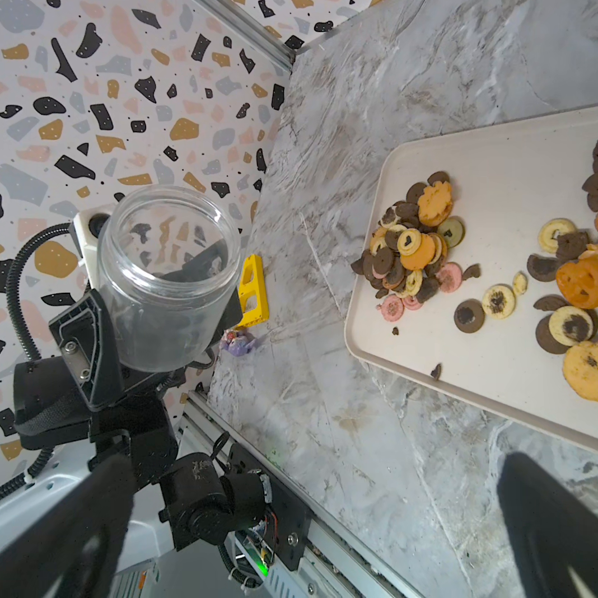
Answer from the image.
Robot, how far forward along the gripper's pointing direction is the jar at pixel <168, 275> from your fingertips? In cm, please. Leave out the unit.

13.2

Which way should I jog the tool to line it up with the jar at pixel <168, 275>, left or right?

left

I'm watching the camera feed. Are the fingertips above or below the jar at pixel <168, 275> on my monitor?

below

